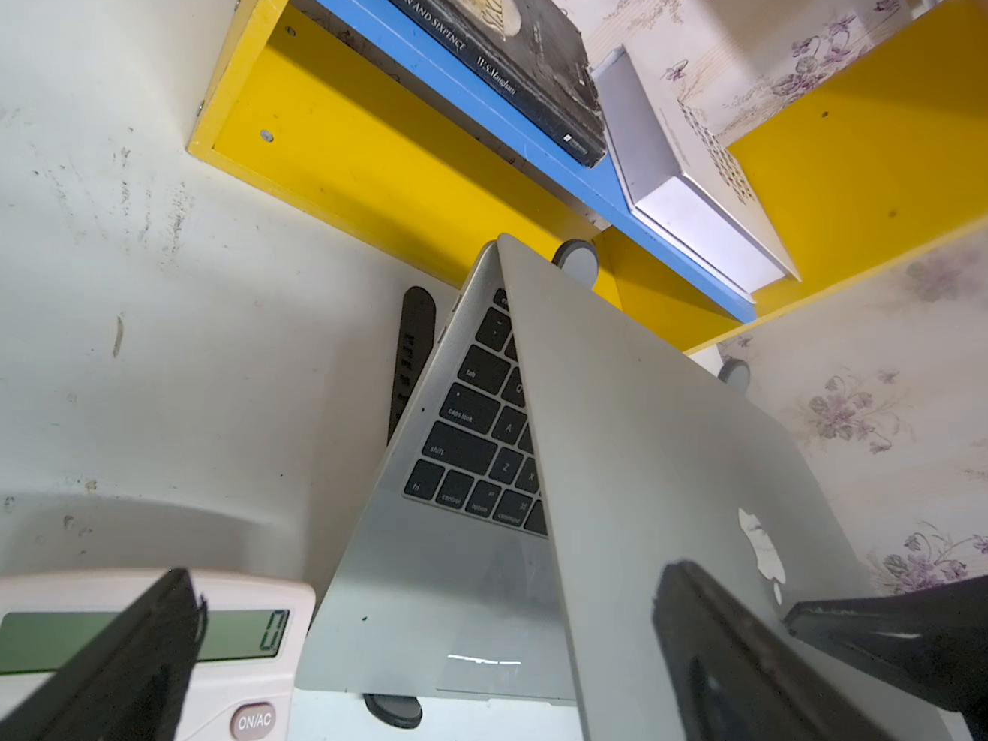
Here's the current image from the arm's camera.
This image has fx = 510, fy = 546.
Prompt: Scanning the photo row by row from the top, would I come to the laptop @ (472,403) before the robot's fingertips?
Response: Yes.

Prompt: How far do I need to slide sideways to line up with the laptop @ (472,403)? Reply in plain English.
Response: The lateral move that lines the hand up with the laptop @ (472,403) is 1.6 centimeters to the right.

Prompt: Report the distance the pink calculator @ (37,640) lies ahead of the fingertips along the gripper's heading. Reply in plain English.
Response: Along the tool axis, the pink calculator @ (37,640) sits beyond the tool tip by 3.9 centimeters.

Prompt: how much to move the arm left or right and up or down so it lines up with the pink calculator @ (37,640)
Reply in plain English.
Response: For a straight-on approach to the pink calculator @ (37,640), shift the end effector 13.1 centimeters to the left and 8.0 centimeters down.

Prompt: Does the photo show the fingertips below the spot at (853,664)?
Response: No.

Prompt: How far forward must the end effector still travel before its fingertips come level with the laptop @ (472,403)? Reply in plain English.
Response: The remaining forward travel before the fingers are even with the laptop @ (472,403) is 11.6 centimeters.

